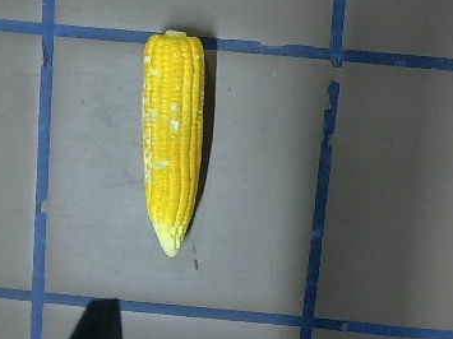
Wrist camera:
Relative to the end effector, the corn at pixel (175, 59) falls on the left.
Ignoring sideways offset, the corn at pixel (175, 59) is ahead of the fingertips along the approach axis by 30.8 cm.
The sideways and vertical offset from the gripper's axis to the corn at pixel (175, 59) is 7.2 cm to the left and 5.6 cm up.
